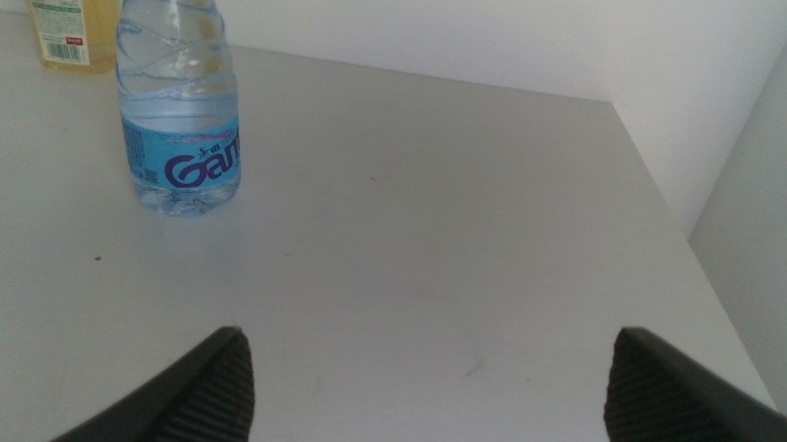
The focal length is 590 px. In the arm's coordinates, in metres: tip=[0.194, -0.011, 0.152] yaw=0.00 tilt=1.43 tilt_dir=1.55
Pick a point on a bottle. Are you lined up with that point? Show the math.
Bottle: at (178, 86)
Going straight down, the gripper lands: below the picture
Error right in the picture: about -0.125 m
Error up in the picture: about 0.222 m
Picture right, in the arm's axes = (cos(yaw), sin(yaw)) = (cos(0.00), sin(0.00)) = (1.000, 0.000)
Picture up, in the arm's axes = (-sin(yaw), cos(yaw)) = (0.000, 1.000)
Move = error right * picture right + error up * picture up = -0.125 * (1.000, 0.000) + 0.222 * (0.000, 1.000) = (-0.125, 0.222) m
Target = tip + move = (0.194, -0.011) + (-0.125, 0.222) = (0.069, 0.211) m
Length of the move = sqrt((-0.125)^2 + 0.222^2) = 0.255 m
Lined up (within 0.02 m)? 0.255 >= 0.02, so no
